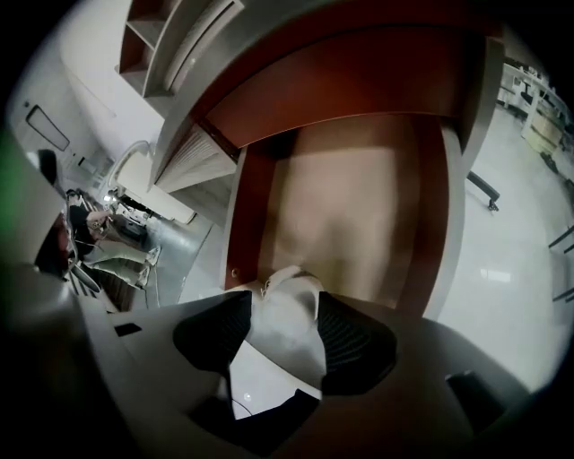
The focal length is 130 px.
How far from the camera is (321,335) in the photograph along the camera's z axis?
7.9 cm

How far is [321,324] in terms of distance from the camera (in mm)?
83

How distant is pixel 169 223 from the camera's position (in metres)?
1.483

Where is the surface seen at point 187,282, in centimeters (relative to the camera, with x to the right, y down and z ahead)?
(-63.8, 37.3, 69.3)

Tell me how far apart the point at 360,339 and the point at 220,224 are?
0.859 meters

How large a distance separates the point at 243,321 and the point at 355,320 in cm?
6.9

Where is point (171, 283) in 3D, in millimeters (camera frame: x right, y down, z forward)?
(-876, 449, 770)

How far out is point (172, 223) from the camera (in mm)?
1403

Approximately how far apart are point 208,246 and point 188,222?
530 mm

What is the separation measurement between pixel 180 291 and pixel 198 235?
407 millimetres

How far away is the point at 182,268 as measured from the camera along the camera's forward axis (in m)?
0.786

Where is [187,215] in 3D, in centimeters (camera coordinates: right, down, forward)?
(-91.4, -7.0, 105.1)

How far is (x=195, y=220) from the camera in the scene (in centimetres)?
102.7

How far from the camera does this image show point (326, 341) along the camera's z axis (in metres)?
0.074

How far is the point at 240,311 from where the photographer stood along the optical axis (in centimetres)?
7.3

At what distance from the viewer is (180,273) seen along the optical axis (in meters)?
0.766
